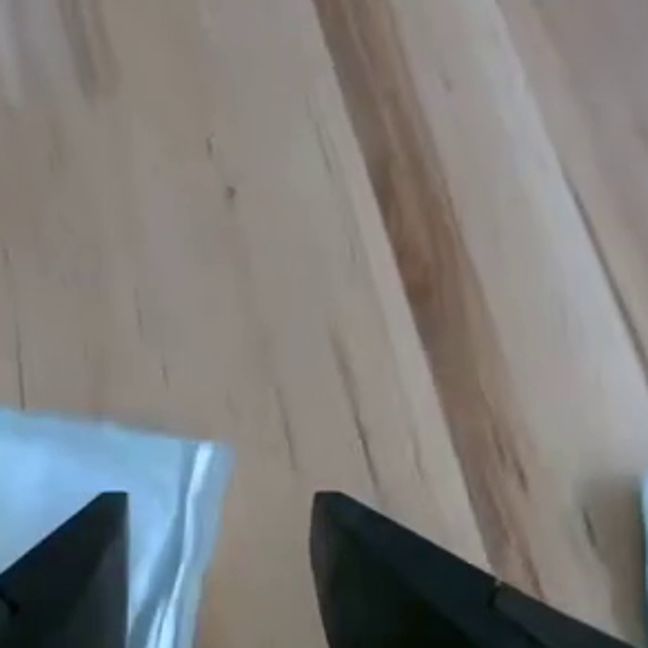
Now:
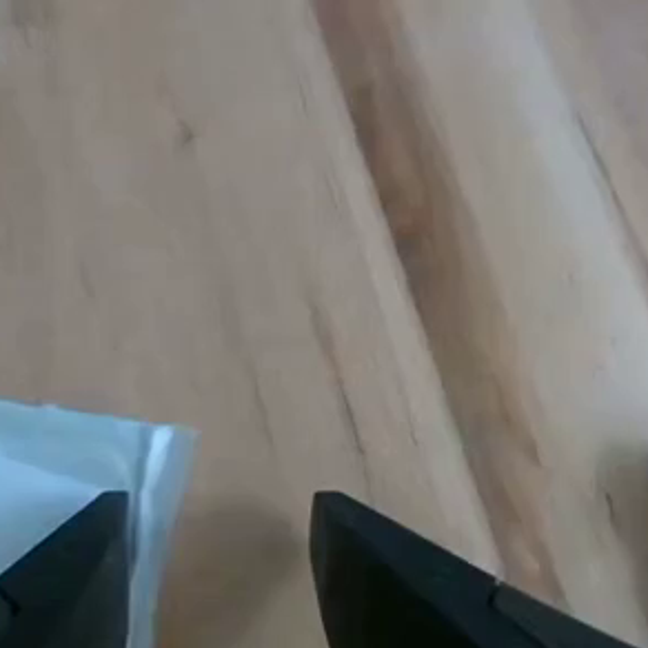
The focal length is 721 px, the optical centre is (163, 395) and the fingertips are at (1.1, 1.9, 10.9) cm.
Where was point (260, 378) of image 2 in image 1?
[289, 406]
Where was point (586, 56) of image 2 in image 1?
[578, 126]
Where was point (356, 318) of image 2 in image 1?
[372, 358]
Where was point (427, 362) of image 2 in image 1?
[434, 400]
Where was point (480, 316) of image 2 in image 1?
[482, 362]
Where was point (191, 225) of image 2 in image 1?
[231, 270]
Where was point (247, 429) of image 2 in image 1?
[277, 450]
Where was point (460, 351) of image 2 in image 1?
[463, 392]
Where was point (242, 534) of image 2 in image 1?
[271, 539]
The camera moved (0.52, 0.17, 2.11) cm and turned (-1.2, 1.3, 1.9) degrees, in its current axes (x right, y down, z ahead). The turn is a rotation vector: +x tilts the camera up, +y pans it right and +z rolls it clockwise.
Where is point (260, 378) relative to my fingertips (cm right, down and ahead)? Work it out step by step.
Same point in image 1: (289, 406)
Lens distortion: small
Corrected for the turn = (289, 406) rotated by (1.2, -1.3, -1.9) degrees = (272, 387)
Parallax in x = 272 - 260 = 12 px
Pixels from centre = 272 - 163 = 109 px
Depth = (focal length * move right - pixels from centre * move ahead) / parallax = (721 * 0.52 - 109 * 2.11) / 12 = (374.92 - 229.99) / 12 = 144.93 / 12 = 12.1 cm
Right of the camera = (x - centre x) * depth / focal length = (260 - 163) * 12.1 / 721 = 1.6 cm
Down from the camera = (y - centre y) * depth / focal length = (378 - 395) * 12.1 / 721 = -0.3 cm
From the fingertips = (right, down, depth) - fingertips = (1.6, -0.3, 12.1) - (1.1, 1.9, 10.9) = (0.5, -2.2, 1.2) cm
Between the fingers? no
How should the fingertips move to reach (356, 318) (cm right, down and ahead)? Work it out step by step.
Same point in image 1: (372, 358)
Lens distortion: small
Corrected for the turn = (372, 358) rotated by (1.2, -1.3, -1.9) degrees = (353, 337)
Parallax in y = 337 - 318 = 19 px
Pixels from centre = 337 - 395 = -58 px
Depth = (focal length * move down - pixels from centre * move ahead) / parallax = (721 * 0.17 - (-58) * 2.11) / 19 = (122.57 - (-122.38)) / 19 = 244.95 / 19 = 12.9 cm
Right of the camera = (x - centre x) * depth / focal length = (356 - 163) * 12.9 / 721 = 3.5 cm
Down from the camera = (y - centre y) * depth / focal length = (318 - 395) * 12.9 / 721 = -1.4 cm
From the fingertips = (right, down, depth) - fingertips = (3.5, -1.4, 12.9) - (1.1, 1.9, 10.9) = (2.4, -3.3, 2.0) cm
Between the fingers? no
